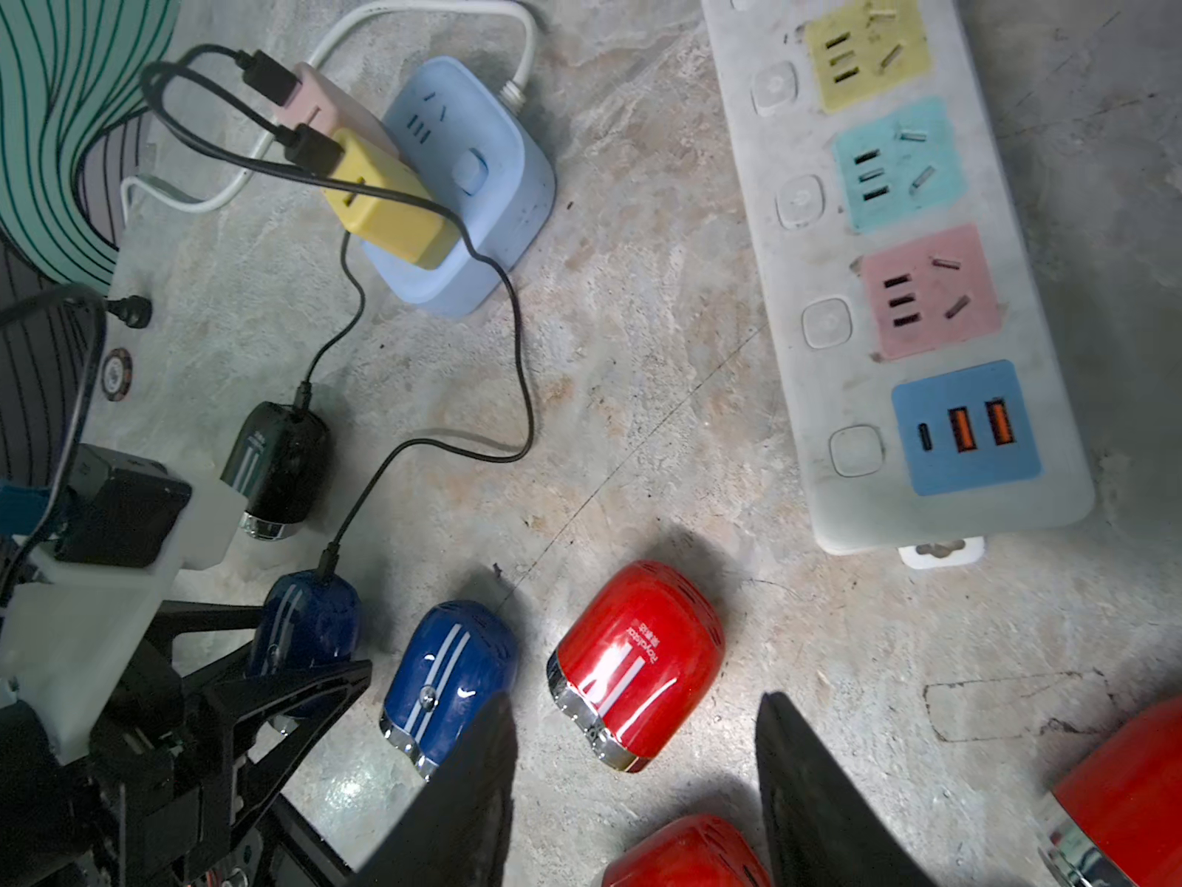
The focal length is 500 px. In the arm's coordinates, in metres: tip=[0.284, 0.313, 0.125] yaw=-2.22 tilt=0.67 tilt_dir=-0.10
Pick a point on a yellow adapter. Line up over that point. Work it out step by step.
Yellow adapter: pixel (417, 235)
Where the gripper would land: (741, 597)
Gap right in the image ≈ -0.127 m
Gap up in the image ≈ 0.142 m
Image right, in the arm's axes = (cos(yaw), sin(yaw)) = (cos(-2.22), sin(-2.22)) = (-0.605, -0.797)
Image up, in the arm's axes = (-sin(yaw), cos(yaw)) = (0.797, -0.605)
Move = gap right × image right + gap up × image up = -0.127 × (-0.605, -0.797) + 0.142 × (0.797, -0.605) = (0.190, 0.015) m
Goal = tip + move = (0.284, 0.313) + (0.190, 0.015) = (0.474, 0.328) m
Distance to move = √(0.190² + 0.015²) = 0.191 m
Lined up to begin with (within 0.02 m)? 0.191 ≥ 0.02, so no
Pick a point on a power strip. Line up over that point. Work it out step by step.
Power strip: pixel (923, 386)
Where the gripper would land: (741, 597)
Gap right in the image ≈ 0.064 m
Gap up in the image ≈ 0.073 m
Image right, in the arm's axes = (cos(yaw), sin(yaw)) = (cos(-2.22), sin(-2.22)) = (-0.605, -0.797)
Image up, in the arm's axes = (-sin(yaw), cos(yaw)) = (0.797, -0.605)
Move = gap right × image right + gap up × image up = 0.064 × (-0.605, -0.797) + 0.073 × (0.797, -0.605) = (0.019, -0.095) m
Goal = tip + move = (0.284, 0.313) + (0.019, -0.095) = (0.303, 0.218) m
Distance to move = √(0.019² + (-0.095)²) = 0.097 m
Lined up to begin with (within 0.02 m)? 0.097 ≥ 0.02, so no
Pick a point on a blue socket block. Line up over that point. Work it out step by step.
Blue socket block: pixel (963, 420)
Where the gripper would land: (741, 597)
Gap right in the image ≈ 0.075 m
Gap up in the image ≈ 0.062 m
Image right, in the arm's axes = (cos(yaw), sin(yaw)) = (cos(-2.22), sin(-2.22)) = (-0.605, -0.797)
Image up, in the arm's axes = (-sin(yaw), cos(yaw)) = (0.797, -0.605)
Move = gap right × image right + gap up × image up = 0.075 × (-0.605, -0.797) + 0.062 × (0.797, -0.605) = (0.004, -0.097) m
Goal = tip + move = (0.284, 0.313) + (0.004, -0.097) = (0.288, 0.216) m
Distance to move = √(0.004² + (-0.097)²) = 0.097 m
Lined up to begin with (within 0.02 m)? 0.097 ≥ 0.02, so no
